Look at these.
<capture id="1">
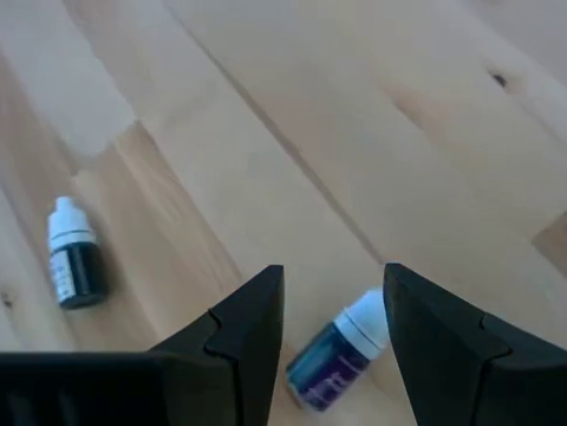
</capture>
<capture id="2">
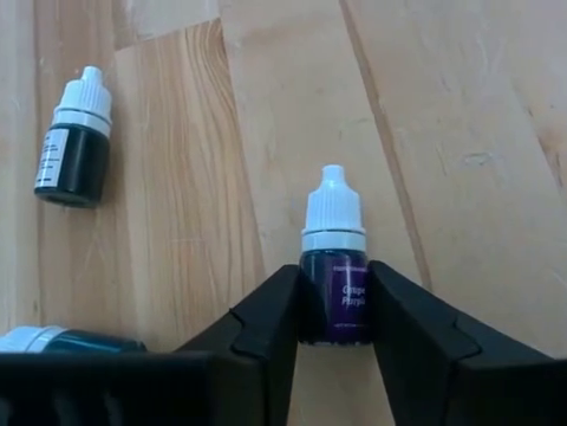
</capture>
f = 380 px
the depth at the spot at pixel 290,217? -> 3.7 inches.
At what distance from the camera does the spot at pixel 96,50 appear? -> 4.5 inches.
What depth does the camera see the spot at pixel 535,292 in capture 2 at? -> 3.1 inches.
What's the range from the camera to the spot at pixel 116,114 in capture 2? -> 4.3 inches.
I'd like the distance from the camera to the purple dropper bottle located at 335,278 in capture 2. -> 3.3 inches.
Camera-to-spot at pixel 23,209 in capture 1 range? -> 7.6 inches.
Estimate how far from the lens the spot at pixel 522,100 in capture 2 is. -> 3.4 inches.
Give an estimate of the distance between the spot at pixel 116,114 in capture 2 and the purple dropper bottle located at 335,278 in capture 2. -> 3.0 inches.
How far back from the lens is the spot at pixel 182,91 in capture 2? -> 4.1 inches.
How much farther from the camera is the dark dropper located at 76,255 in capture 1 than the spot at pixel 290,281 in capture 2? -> 3.1 inches.
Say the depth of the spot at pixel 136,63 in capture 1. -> 7.5 inches.
